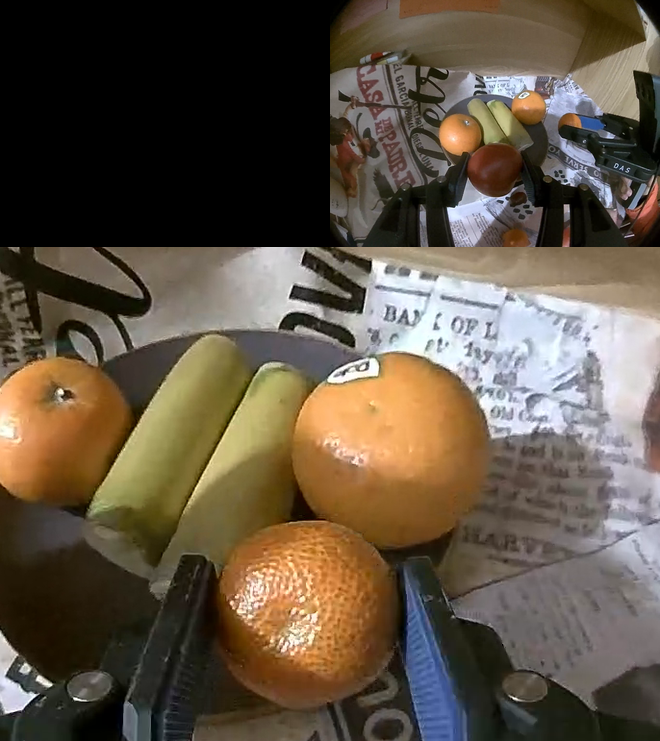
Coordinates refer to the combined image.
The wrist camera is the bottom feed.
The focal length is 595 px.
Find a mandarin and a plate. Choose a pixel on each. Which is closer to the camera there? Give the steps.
Mandarin: at (306, 615), depth ~ 10.0 cm
Plate: at (29, 583), depth ~ 20.7 cm
Comparison: 10.0 < 20.7
Closer to the camera: mandarin
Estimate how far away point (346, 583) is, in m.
0.103
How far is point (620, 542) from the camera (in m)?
0.218
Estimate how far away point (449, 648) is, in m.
0.087
